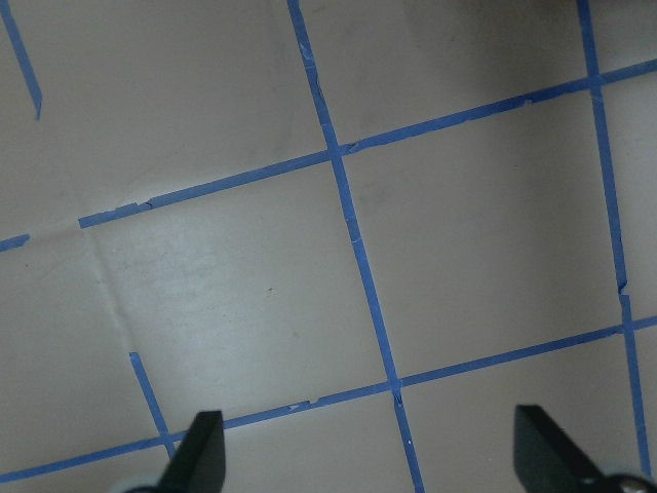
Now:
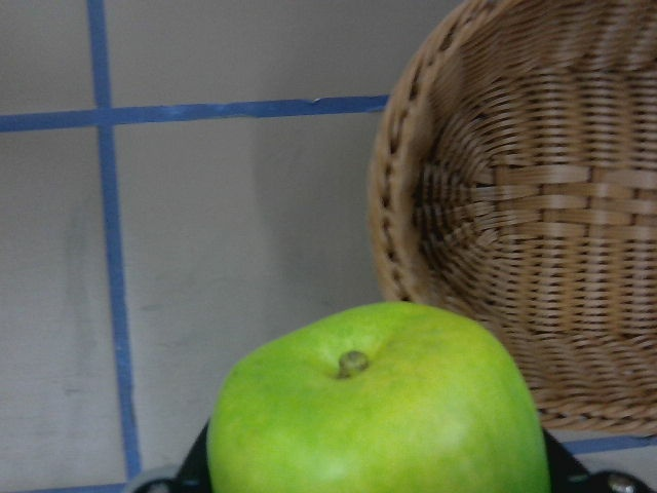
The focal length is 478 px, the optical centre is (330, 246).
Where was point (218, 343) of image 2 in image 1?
[371, 29]
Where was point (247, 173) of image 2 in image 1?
out of view
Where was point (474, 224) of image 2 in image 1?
out of view
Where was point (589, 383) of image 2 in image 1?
out of view
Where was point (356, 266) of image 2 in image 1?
out of view
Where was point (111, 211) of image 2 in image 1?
out of view
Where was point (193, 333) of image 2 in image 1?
[352, 25]
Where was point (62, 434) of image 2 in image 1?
[273, 122]
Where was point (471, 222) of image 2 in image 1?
out of view
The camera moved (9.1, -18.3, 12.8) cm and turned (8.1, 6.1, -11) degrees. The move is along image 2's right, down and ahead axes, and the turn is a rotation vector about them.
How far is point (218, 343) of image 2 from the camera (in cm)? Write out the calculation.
In image 1: (371, 29)
Lens distortion: small
With the camera's turn undone = (371, 29) rotated by (-8.1, -6.1, 11) degrees = (352, 113)
Parallax in y = 113 - 343 = -230 px
Pixels from centre = 113 - 246 = -133 px
Depth = (focal length * move down - pixels from centre * move ahead) / parallax = (478 * (-18.3) - (-133) * 12.8) / (-230) = (-8747.4 - (-1702.4)) / (-230) = -7045 / (-230) = 30.6 cm
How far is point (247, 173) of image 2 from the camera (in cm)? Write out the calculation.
In image 1: out of view, so can't triangulate
Depth by eye: about 29.6 cm
